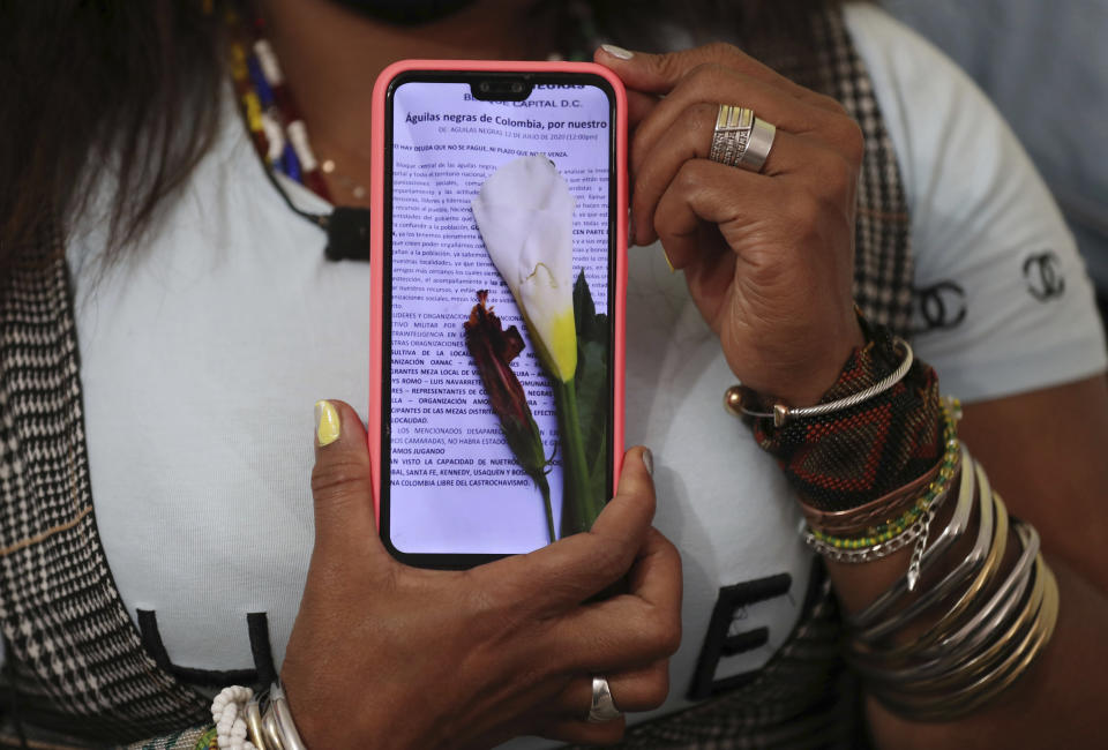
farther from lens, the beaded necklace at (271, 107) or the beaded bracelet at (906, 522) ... beaded necklace
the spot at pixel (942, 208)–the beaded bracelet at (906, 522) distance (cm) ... 15.2
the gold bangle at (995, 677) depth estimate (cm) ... 45.0
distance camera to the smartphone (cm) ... 40.6
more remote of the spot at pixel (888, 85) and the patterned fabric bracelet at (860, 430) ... spot at pixel (888, 85)
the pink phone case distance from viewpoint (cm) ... 40.2
